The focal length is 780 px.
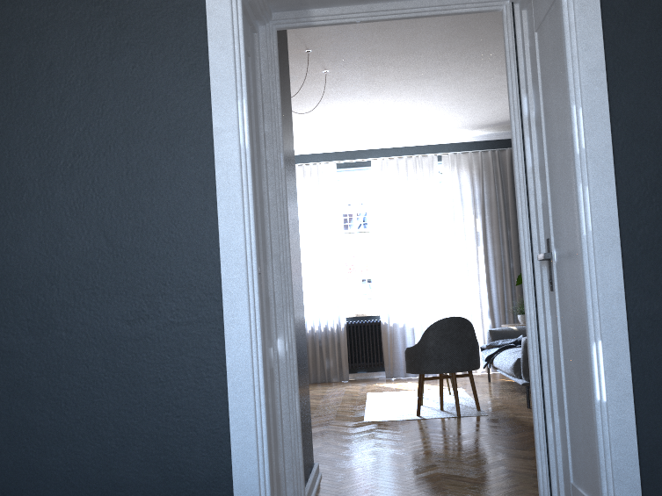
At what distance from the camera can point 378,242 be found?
983 centimetres

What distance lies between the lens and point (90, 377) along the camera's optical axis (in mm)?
2362

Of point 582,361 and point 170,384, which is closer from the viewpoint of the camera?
point 170,384

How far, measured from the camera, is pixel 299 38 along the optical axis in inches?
234

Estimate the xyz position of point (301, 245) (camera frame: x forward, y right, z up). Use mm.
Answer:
(9852, -367, 32)

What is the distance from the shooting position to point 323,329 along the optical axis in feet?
32.1

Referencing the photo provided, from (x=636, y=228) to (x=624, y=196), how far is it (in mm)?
101

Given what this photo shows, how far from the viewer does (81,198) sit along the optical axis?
2.40 metres

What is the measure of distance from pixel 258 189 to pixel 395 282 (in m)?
6.75

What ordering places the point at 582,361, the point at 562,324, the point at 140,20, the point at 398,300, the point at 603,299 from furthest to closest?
the point at 398,300, the point at 562,324, the point at 582,361, the point at 140,20, the point at 603,299

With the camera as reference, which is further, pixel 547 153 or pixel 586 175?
pixel 547 153

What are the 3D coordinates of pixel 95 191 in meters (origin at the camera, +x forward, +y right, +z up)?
(2.40, -0.72, 0.17)

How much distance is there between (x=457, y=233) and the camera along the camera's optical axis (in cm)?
974

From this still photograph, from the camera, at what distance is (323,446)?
17.5 ft

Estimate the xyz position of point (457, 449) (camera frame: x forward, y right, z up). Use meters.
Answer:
(4.91, 0.80, -1.28)

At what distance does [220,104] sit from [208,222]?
0.36 meters

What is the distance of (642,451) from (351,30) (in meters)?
4.29

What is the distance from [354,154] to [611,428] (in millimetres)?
8086

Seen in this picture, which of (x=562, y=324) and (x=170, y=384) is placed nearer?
(x=170, y=384)

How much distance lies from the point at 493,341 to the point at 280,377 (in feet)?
18.5

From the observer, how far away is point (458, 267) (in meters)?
9.71

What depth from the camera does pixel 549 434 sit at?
3146 mm

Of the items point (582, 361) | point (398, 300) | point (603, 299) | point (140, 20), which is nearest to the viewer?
point (603, 299)
